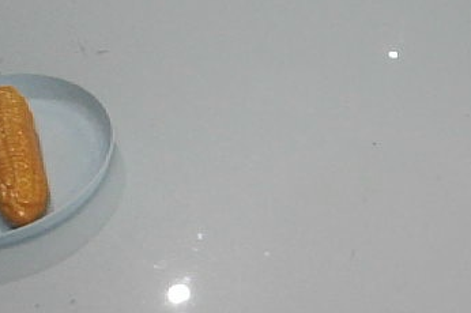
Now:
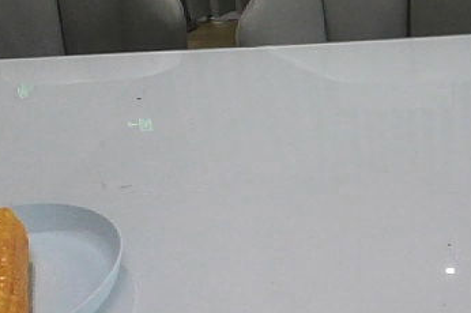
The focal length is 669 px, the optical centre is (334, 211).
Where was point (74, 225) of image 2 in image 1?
[65, 96]
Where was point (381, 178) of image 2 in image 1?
[327, 67]
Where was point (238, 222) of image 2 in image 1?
[206, 104]
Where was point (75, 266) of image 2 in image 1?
[73, 137]
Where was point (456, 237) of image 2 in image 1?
[381, 135]
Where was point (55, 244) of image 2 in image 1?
[51, 112]
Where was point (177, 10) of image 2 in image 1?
out of view
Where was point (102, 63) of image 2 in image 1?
out of view
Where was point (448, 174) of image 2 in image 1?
[382, 68]
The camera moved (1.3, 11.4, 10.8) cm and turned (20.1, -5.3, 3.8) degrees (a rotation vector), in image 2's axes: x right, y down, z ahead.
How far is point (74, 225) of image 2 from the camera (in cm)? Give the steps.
Same point in image 1: (65, 96)
Lens distortion: small
Without the rotation = (65, 96) rotated by (-20.1, 5.3, -3.8) degrees = (135, 349)
Shift in y = 349 − 225 = 124 px
Pixels from centre = 349 − 211 = 138 px
Depth = (focal length × move down − pixels from centre × move ahead) ÷ shift = (669 × 11.4 − 138 × 10.8) ÷ 124 = (7626.6 − 1490.4) ÷ 124 = 6136.2 ÷ 124 = 49.5 cm
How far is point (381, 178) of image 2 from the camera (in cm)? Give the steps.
Same point in image 1: (327, 67)
Lens distortion: small
Without the rotation = (327, 67) rotated by (-20.1, 5.3, -3.8) degrees = (388, 303)
Shift in y = 303 − 178 = 125 px
Pixels from centre = 303 − 211 = 92 px
Depth = (focal length × move down − pixels from centre × move ahead) ÷ shift = (669 × 11.4 − 92 × 10.8) ÷ 125 = (7626.6 − 993.6) ÷ 125 = 6633 ÷ 125 = 53.1 cm
